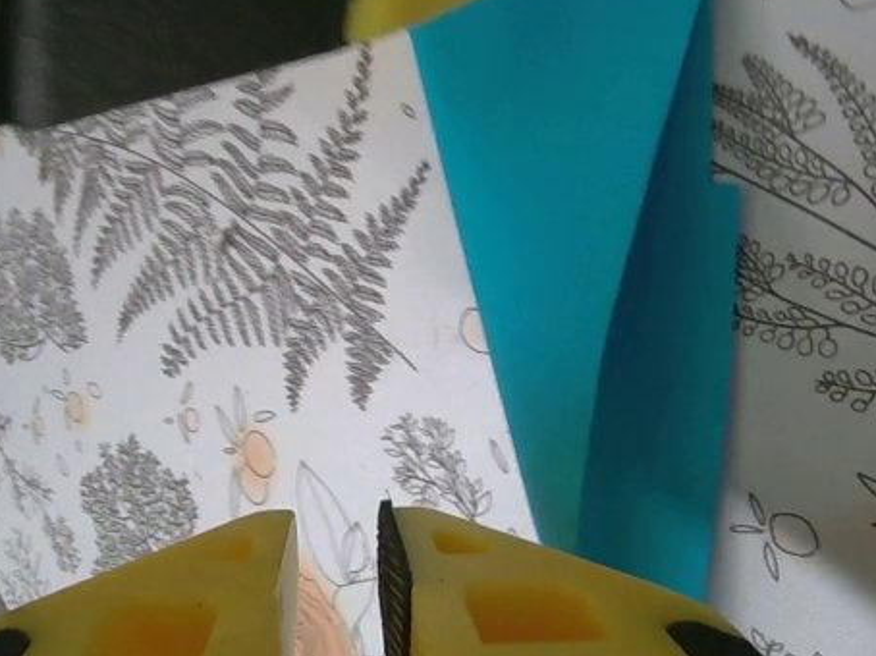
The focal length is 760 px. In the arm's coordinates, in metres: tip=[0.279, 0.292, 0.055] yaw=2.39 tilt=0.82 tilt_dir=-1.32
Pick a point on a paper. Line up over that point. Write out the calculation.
Paper: pixel (579, 217)
Where the gripper would land: (512, 460)
Offset right in the image ≈ 0.013 m
Offset up in the image ≈ 0.041 m
Image right, in the arm's axes = (cos(yaw), sin(yaw)) = (cos(2.39), sin(2.39)) = (-0.731, 0.683)
Image up, in the arm's axes = (-sin(yaw), cos(yaw)) = (-0.683, -0.731)
Move = offset right × image right + offset up × image up = 0.013 × (-0.731, 0.683) + 0.041 × (-0.683, -0.731) = (-0.038, -0.021) m
Target = tip + move = (0.279, 0.292) + (-0.038, -0.021) = (0.241, 0.271) m
Distance to move = √((-0.038)² + (-0.021)²) = 0.043 m
Lined up to begin with (within 0.02 m)? 0.043 ≥ 0.02, so no
